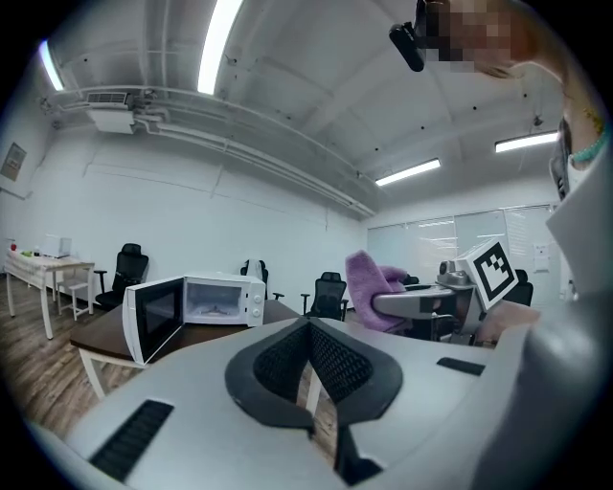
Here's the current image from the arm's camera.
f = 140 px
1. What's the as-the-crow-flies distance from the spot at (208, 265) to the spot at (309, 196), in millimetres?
Looks like 2482 mm.
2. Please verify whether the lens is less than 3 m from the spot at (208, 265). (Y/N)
Y
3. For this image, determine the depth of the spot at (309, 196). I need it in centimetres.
Approximately 321.0 cm.
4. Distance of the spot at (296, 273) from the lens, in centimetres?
Its depth is about 287.4 cm.
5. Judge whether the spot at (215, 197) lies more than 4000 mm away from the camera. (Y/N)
N
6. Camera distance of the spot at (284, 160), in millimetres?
Roughly 2716 mm from the viewpoint.
